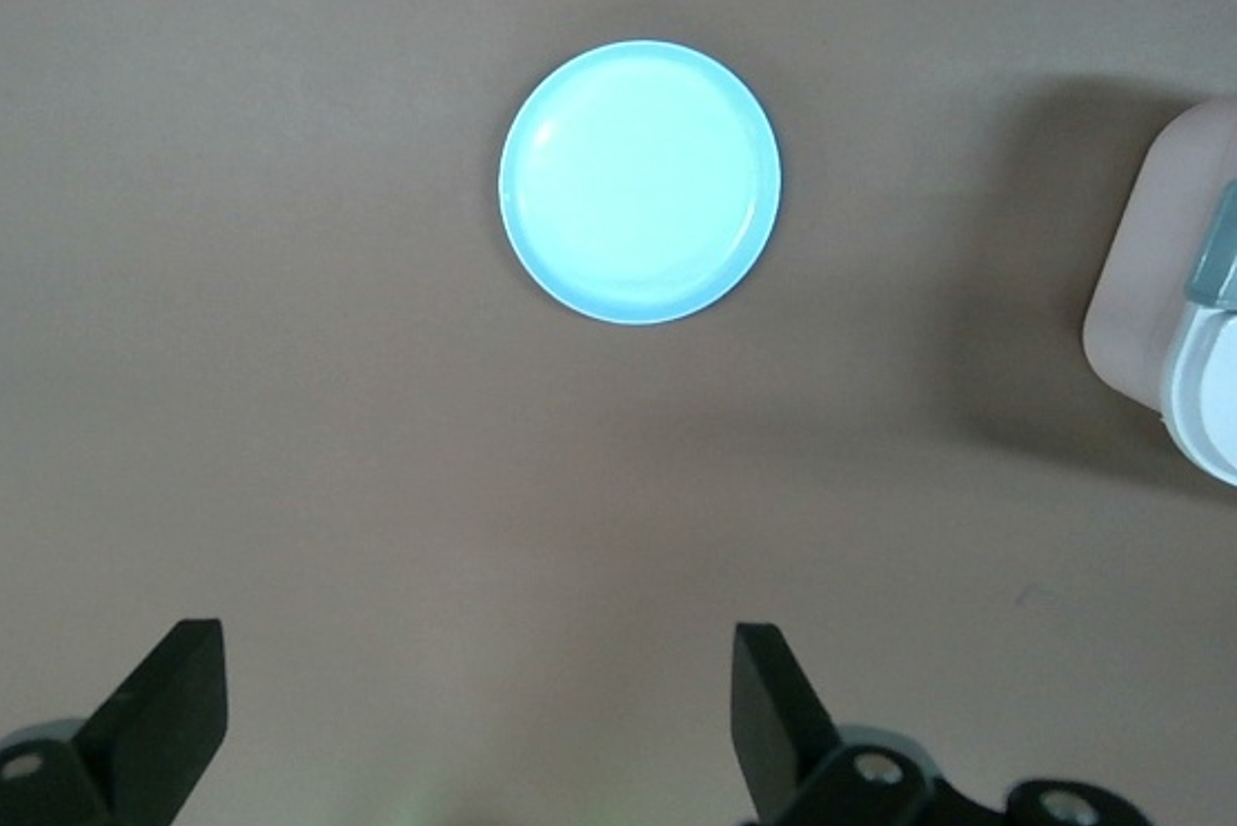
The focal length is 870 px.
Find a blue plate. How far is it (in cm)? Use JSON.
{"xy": [641, 170], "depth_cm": 58.6}
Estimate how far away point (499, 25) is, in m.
0.58
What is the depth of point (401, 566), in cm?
66.3
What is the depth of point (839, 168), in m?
0.58
